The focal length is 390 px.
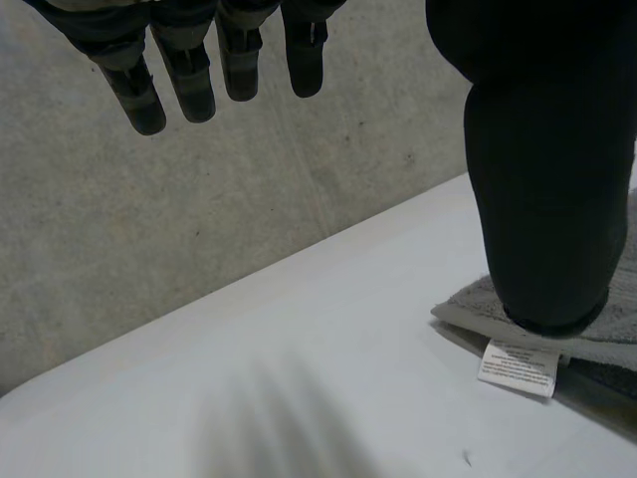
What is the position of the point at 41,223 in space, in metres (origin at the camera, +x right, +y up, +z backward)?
(-0.400, 0.027, -0.556)

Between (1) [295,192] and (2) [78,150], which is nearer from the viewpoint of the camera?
(2) [78,150]

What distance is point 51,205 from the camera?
1.830 feet

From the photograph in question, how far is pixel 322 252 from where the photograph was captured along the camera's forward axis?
64.9 cm

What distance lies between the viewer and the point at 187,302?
643mm

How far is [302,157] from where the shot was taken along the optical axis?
685mm

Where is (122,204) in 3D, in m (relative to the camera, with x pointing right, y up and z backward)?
(-0.299, 0.057, -0.592)

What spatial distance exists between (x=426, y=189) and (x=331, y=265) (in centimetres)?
31.6

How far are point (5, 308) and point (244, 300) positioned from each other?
0.34m

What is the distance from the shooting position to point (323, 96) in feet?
2.25

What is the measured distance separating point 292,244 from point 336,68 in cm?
32.2

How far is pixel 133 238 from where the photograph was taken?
23.74 inches

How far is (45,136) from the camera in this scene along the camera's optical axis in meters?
0.55

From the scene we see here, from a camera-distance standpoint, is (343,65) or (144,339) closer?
(144,339)

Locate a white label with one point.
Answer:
[517,365]

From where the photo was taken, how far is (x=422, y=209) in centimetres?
67.2

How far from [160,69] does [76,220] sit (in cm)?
25.9
